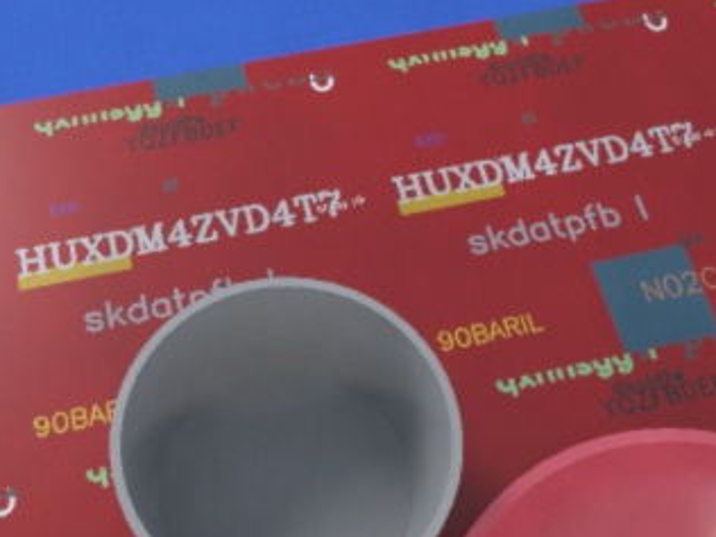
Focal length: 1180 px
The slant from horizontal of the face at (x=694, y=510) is 41 deg.
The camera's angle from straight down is 28 deg.
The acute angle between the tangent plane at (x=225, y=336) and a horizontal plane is 85 deg.
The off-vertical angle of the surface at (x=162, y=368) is 3 deg.
